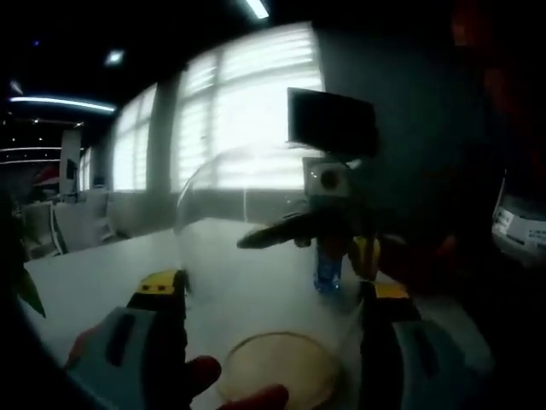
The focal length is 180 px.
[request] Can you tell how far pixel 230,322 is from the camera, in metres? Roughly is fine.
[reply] Close to 0.28 m.
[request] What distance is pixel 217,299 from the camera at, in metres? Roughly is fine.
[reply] I'd estimate 0.35 m.
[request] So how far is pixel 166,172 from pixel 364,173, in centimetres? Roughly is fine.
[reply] approx 215 cm
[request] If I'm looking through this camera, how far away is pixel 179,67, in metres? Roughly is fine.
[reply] 1.84 m, roughly.
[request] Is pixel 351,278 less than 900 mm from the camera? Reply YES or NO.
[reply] YES.
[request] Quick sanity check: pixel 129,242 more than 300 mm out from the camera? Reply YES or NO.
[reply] YES.
